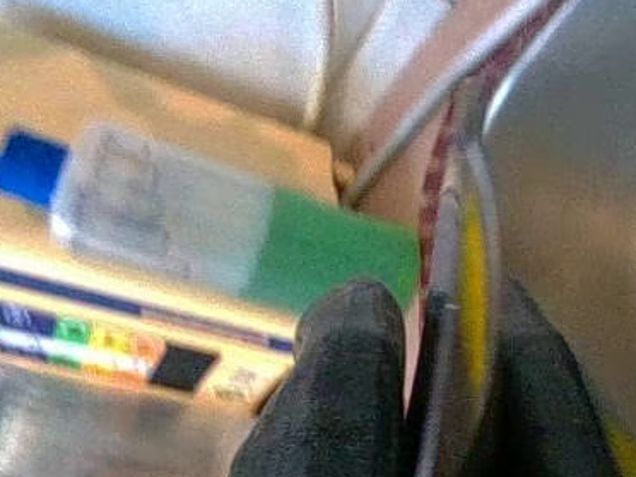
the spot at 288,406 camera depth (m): 0.065
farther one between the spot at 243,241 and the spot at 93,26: spot at 93,26
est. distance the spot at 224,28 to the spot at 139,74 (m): 0.060
